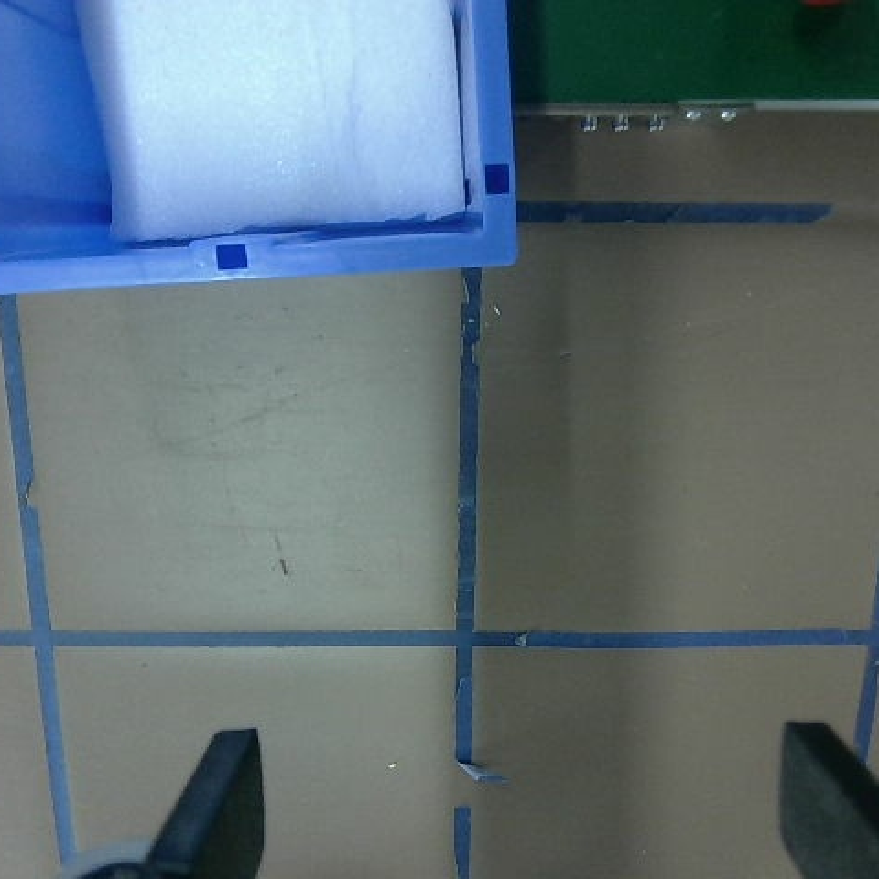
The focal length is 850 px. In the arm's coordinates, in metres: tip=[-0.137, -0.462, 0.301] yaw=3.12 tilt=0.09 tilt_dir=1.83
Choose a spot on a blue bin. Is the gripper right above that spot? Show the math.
Blue bin: at (6, 90)
Spot straight below the gripper: (460, 439)
Offset right in the picture: about -0.175 m
Offset up in the picture: about 0.161 m
Picture right, in the arm's axes = (cos(yaw), sin(yaw)) = (cos(3.12), sin(3.12)) = (-1.000, 0.022)
Picture up, in the arm's axes = (-sin(yaw), cos(yaw)) = (-0.022, -1.000)
Move = offset right * picture right + offset up * picture up = -0.175 * (-1.000, 0.022) + 0.161 * (-0.022, -1.000) = (0.171, -0.165) m
Target = tip + move = (-0.137, -0.462) + (0.171, -0.165) = (0.034, -0.627) m
Length of the move = sqrt(0.171^2 + (-0.165)^2) = 0.238 m
Lined up (within 0.02 m)? 0.238 >= 0.02, so no
